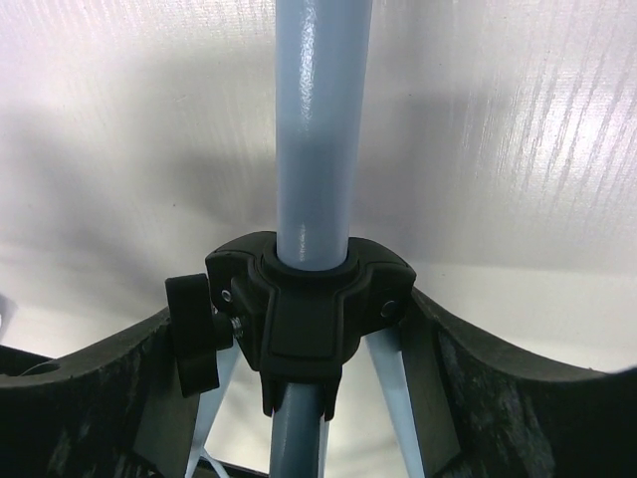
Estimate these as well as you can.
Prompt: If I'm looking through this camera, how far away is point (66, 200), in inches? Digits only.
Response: 7.6

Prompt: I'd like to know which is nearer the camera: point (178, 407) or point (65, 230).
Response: point (178, 407)

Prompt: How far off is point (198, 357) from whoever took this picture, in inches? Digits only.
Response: 4.2

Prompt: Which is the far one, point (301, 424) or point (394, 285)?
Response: point (394, 285)

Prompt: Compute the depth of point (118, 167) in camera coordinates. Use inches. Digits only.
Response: 6.8

